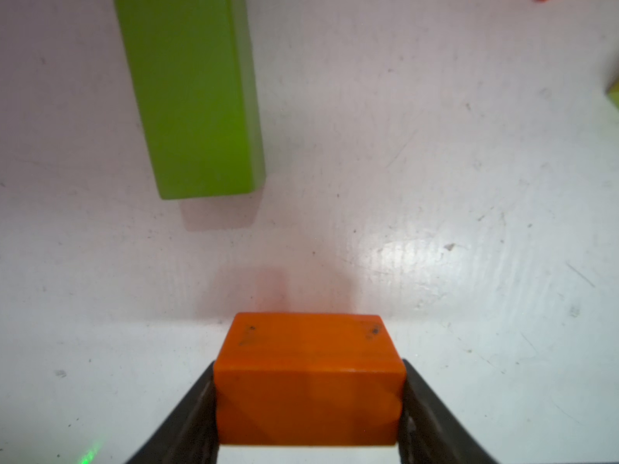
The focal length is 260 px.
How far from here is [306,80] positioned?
0.306ft

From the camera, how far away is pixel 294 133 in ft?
0.323

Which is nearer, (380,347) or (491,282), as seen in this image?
(380,347)

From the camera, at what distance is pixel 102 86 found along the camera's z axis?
9.2 cm

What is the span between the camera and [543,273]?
0.120m

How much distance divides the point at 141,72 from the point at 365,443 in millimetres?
124

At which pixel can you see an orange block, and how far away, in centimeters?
(306,349), 8.7 centimeters

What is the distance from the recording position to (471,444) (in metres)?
0.061

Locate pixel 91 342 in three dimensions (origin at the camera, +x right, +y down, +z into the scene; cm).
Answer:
(-10.7, 5.1, 12.6)

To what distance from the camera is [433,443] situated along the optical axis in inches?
2.55

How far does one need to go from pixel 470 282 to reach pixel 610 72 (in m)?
0.087

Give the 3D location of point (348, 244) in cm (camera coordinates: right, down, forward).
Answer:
(1.7, 0.5, 11.3)

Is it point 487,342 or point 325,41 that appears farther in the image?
point 487,342

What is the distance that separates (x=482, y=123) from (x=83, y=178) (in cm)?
15.7

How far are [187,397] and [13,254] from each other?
0.108 meters

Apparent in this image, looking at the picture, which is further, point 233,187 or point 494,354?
point 494,354

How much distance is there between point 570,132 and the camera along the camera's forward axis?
0.330ft

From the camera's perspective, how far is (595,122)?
10.0cm
